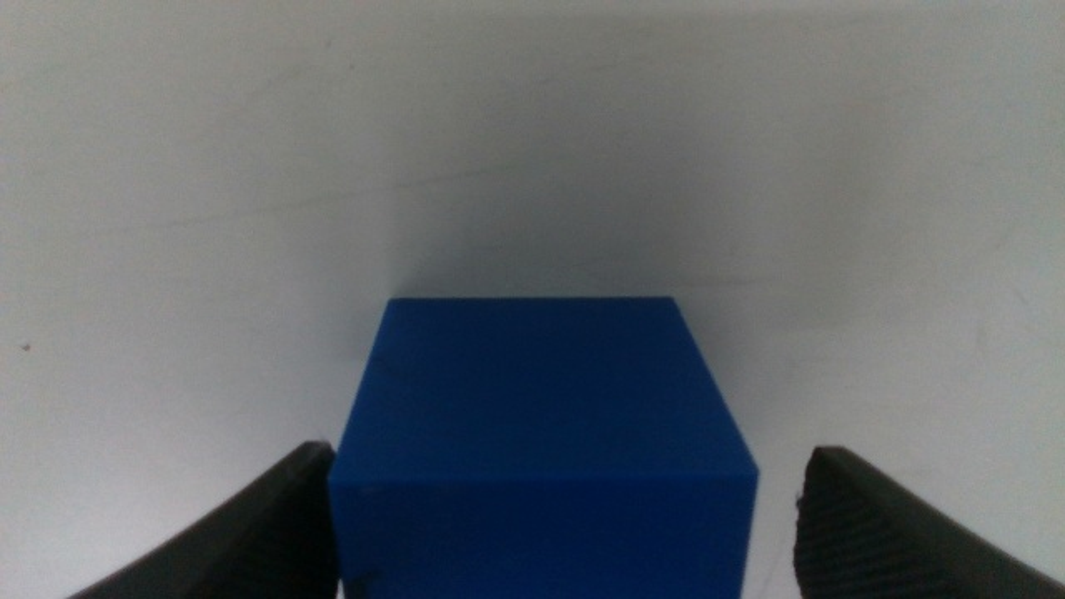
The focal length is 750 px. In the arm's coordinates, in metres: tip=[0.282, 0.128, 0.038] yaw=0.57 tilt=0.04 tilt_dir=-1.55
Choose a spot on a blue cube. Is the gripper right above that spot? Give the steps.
Blue cube: pixel (541, 441)
Spot straight below the gripper: (574, 498)
Offset right in the image ~ -0.005 m
Offset up in the image ~ 0.018 m
Image right, in the arm's axes = (cos(yaw), sin(yaw)) = (cos(0.57), sin(0.57)) = (0.842, 0.540)
Image up, in the arm's axes = (-sin(yaw), cos(yaw)) = (-0.540, 0.842)
Move = offset right * image right + offset up * image up = -0.005 * (0.842, 0.540) + 0.018 * (-0.540, 0.842) = (-0.014, 0.012) m
Target = tip + move = (0.282, 0.128) + (-0.014, 0.012) = (0.268, 0.140) m
Distance to move = sqrt((-0.014)**2 + 0.012**2) = 0.018 m
Lined up (within 0.02 m)? 0.018 < 0.02, so yes
